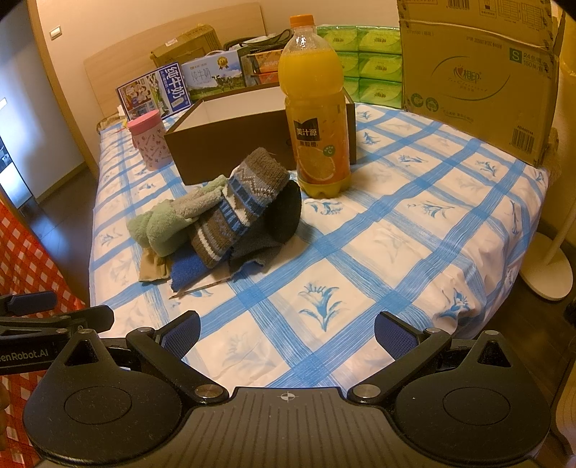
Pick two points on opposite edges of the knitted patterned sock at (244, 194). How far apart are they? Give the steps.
Real span ~ 14.0 cm
Opposite edges: (197, 253), (274, 159)
Span in the image = sqrt((274 - 197)**2 + (253 - 159)**2) = 122 px
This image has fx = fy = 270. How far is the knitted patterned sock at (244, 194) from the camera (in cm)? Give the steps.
Distance from the camera = focal length * real span / span in the image = 270 * 14.0 / 122 = 31.0 cm
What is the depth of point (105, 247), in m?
0.417
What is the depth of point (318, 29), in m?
0.601
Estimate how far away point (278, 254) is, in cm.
34.2
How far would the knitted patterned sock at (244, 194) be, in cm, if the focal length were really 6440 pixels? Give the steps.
Distance from the camera = focal length * real span / span in the image = 6440 * 14.0 / 122 = 739.0 cm
